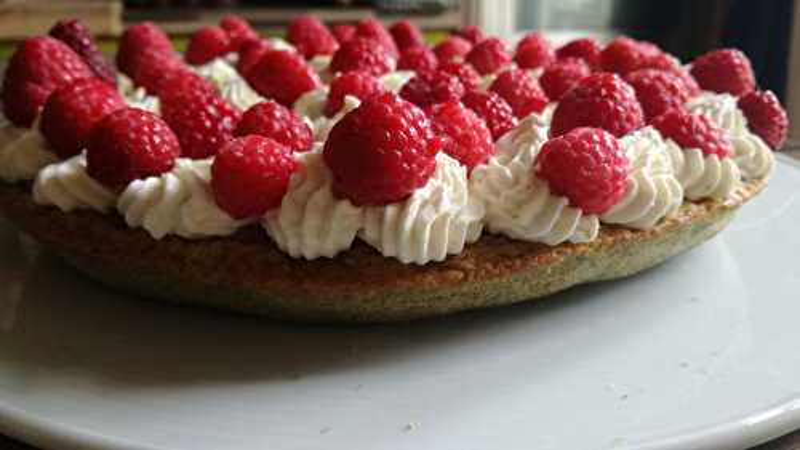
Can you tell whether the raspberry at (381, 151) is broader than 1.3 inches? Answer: No
